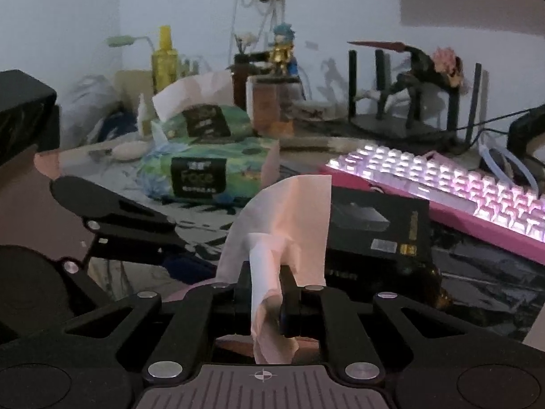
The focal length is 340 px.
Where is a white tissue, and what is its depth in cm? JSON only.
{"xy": [214, 86], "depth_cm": 47.3}
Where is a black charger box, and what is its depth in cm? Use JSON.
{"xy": [378, 234], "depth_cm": 21.6}
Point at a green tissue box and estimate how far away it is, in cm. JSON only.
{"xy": [184, 169], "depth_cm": 33.2}
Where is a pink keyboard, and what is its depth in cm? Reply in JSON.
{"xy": [544, 230], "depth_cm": 22.0}
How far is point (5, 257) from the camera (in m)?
0.106
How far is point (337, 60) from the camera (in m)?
0.755
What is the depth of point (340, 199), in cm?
27.0
